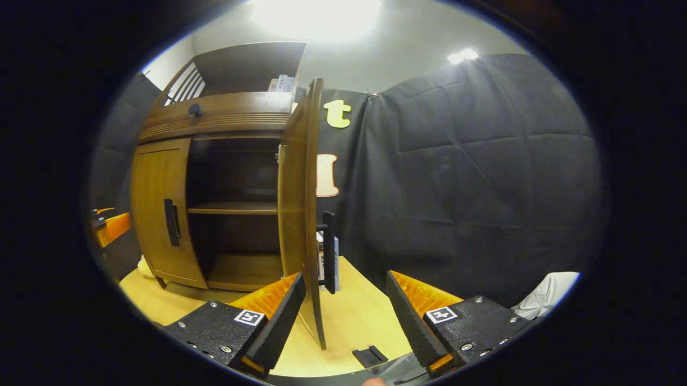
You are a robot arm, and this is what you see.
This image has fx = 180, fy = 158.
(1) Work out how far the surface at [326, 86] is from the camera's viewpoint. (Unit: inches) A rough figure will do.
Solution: 48 in.
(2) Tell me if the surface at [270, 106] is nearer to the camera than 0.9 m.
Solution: Yes.
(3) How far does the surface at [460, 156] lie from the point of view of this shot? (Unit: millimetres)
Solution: 635 mm.
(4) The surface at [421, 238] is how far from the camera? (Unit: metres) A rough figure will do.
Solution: 0.74 m.
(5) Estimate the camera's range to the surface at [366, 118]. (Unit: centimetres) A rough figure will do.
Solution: 126 cm.
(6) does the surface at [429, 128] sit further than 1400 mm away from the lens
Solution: No.
